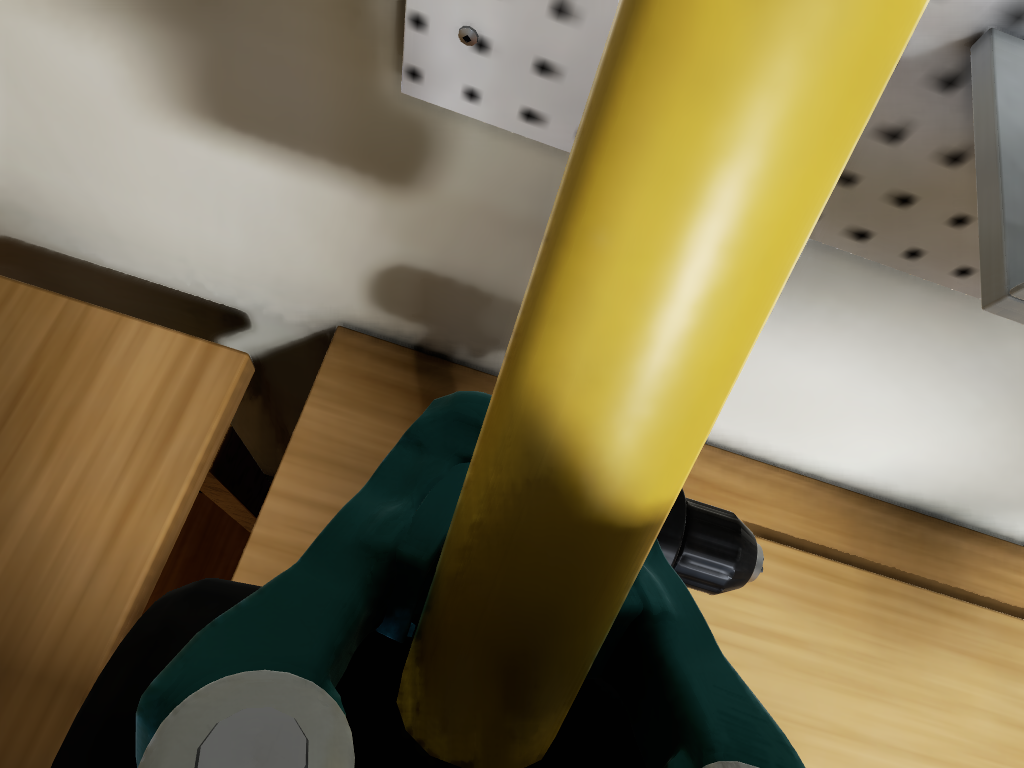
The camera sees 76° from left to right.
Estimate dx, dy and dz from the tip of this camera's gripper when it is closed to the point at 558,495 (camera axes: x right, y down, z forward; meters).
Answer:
(0.005, -0.001, -0.056)

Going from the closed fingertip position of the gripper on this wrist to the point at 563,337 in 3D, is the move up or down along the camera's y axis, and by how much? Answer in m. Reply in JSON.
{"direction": "up", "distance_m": 0.017}

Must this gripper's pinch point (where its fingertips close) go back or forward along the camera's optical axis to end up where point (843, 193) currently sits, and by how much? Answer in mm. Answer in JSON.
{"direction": "forward", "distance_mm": 144}

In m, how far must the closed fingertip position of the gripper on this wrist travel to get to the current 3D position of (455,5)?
0.19

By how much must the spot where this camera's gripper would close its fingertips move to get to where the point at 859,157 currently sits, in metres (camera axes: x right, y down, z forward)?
(0.133, -0.099, 0.127)

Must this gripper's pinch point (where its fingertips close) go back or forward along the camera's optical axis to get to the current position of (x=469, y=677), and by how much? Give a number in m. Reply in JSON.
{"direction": "back", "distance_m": 0.044}

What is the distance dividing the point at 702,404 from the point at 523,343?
0.060 ft

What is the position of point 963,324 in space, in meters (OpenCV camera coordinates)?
(0.246, -0.032, 0.355)

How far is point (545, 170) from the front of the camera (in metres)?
0.33

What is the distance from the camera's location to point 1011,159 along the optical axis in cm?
17.5

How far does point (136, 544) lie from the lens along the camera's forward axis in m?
0.47

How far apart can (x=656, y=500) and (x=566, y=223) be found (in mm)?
30

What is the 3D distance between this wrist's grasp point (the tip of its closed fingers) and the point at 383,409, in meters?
0.43

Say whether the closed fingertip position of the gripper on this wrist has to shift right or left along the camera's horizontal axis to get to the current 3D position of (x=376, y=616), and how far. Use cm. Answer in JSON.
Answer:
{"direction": "left", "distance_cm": 1.8}

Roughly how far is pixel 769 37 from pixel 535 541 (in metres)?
0.05

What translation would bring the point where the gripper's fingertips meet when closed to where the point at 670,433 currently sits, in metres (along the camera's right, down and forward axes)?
(0.015, -0.008, -0.060)

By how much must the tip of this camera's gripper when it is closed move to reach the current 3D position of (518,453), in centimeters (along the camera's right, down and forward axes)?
(0.1, -0.5, -5.6)

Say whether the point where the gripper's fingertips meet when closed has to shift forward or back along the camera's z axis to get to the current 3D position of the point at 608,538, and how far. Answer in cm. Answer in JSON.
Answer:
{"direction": "back", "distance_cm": 5.4}

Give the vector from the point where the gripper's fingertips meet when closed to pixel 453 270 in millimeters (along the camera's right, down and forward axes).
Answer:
(-39, -89, 315)

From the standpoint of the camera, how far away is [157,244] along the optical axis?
20.19 inches
